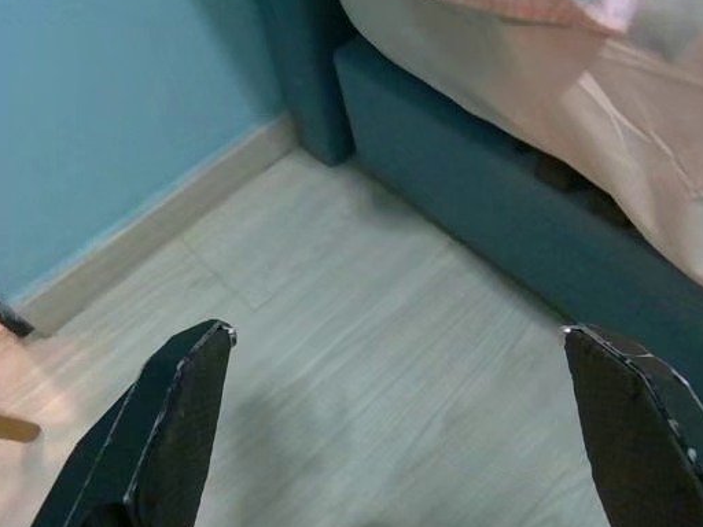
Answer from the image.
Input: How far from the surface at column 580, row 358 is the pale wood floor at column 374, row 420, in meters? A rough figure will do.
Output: 0.56 m
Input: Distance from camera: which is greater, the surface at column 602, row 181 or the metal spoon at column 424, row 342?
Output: not in this picture
